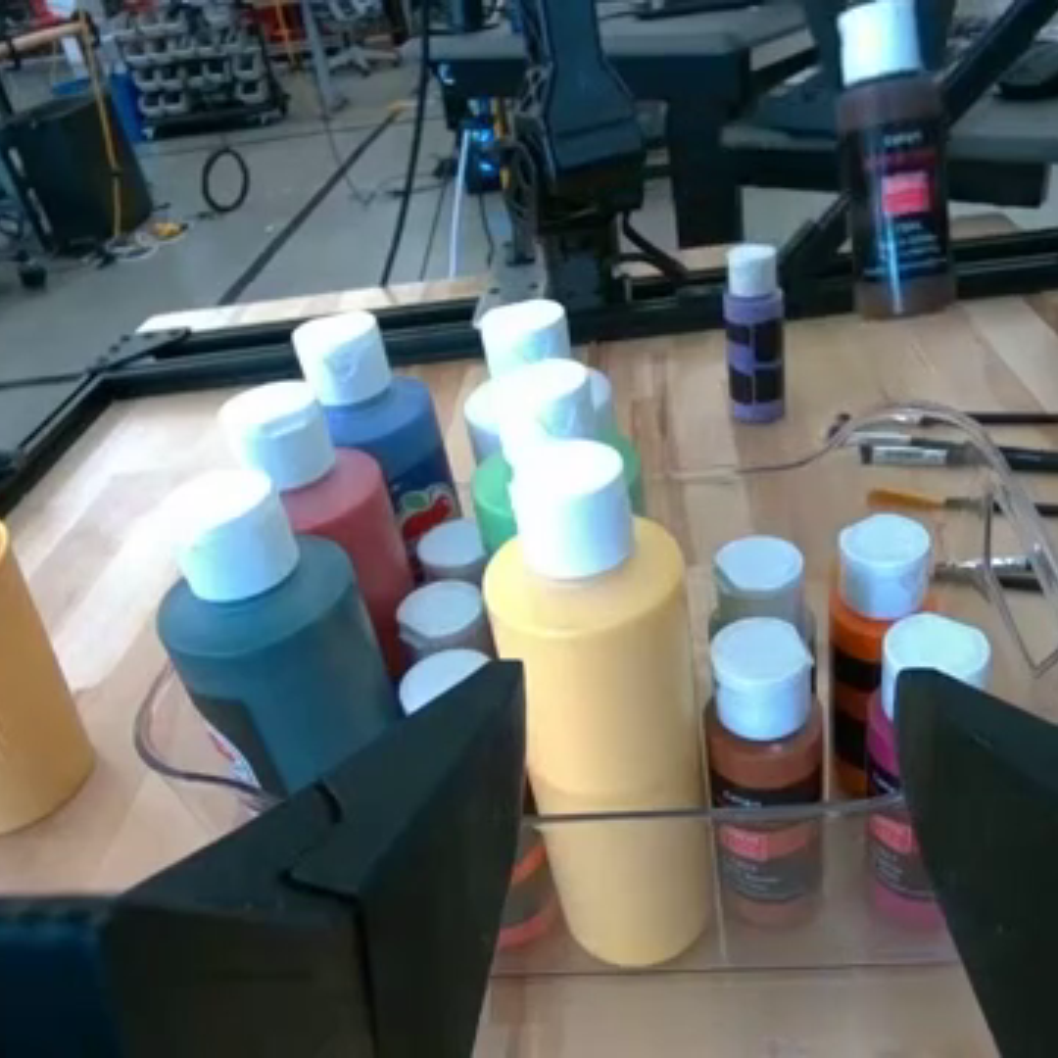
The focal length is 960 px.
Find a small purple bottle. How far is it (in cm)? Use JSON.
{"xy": [750, 324], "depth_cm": 53.2}
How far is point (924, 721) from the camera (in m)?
0.097
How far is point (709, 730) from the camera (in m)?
0.257
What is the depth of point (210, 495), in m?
0.227
